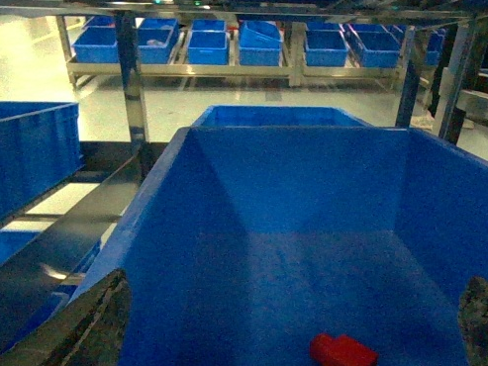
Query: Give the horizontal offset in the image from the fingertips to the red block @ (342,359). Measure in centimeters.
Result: 6.4 cm right
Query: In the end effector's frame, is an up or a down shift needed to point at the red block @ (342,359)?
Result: Down
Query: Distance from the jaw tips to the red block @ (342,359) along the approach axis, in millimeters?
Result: Approx. 149 mm
